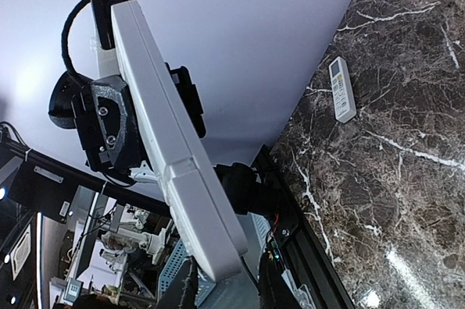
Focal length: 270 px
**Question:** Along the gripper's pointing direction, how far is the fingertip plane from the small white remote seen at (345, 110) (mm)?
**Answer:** 335

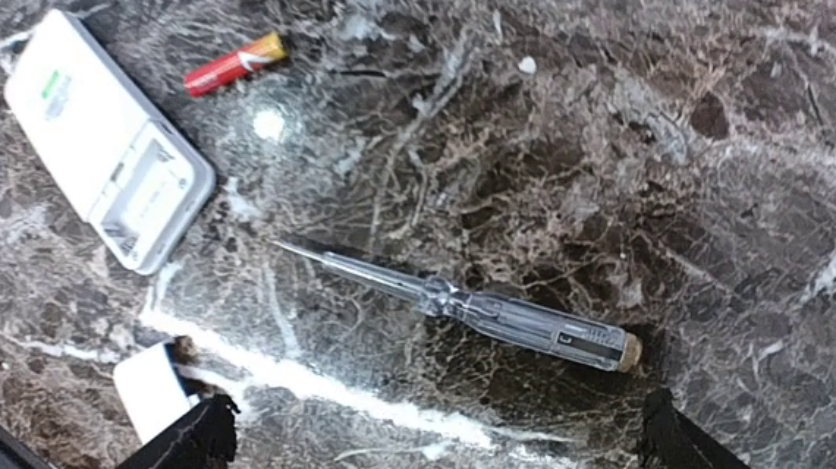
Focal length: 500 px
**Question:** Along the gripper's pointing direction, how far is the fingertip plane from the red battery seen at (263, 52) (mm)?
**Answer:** 117

